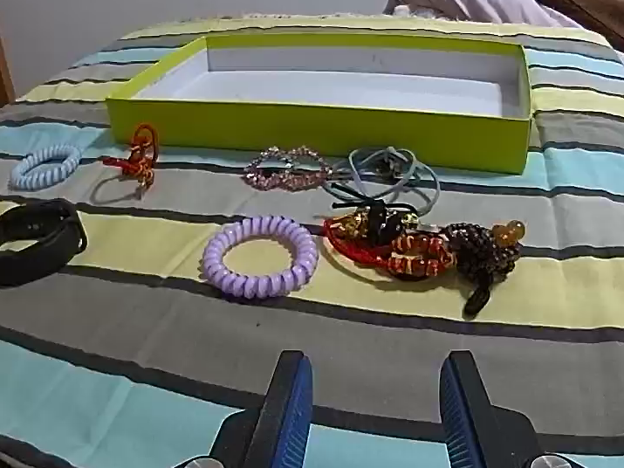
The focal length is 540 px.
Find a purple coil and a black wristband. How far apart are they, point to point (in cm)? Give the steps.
Purple coil: at (290, 232), depth ≈ 24.7 cm
Black wristband: at (48, 220), depth ≈ 25.8 cm
Offset in the image plane ≈ 14.0 cm
Depth offset = 25.8 − 24.7 = 1.1 cm
Straight-line distance = √(offset in the image plane² + depth offset²) = √(14.0² + 1.1²) = 14.0 cm
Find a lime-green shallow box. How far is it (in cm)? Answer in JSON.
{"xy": [212, 74], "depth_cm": 44.8}
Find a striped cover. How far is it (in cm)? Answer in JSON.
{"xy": [101, 374], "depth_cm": 18.2}
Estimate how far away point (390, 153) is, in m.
0.293
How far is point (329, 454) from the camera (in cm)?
15.9
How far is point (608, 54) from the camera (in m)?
0.483
